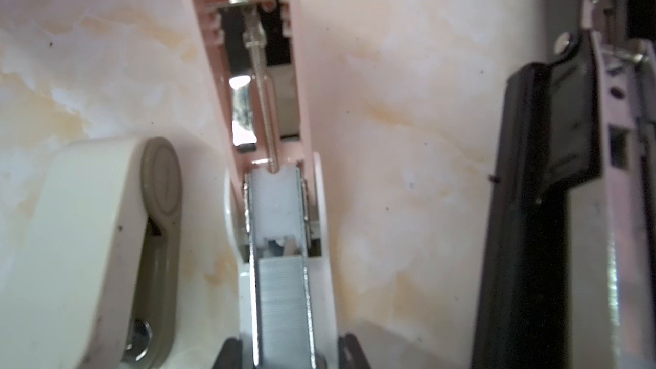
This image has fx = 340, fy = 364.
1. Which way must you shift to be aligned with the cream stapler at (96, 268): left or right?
Confirmed: left.
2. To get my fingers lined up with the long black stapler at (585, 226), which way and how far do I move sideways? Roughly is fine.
From here, 3 in right.
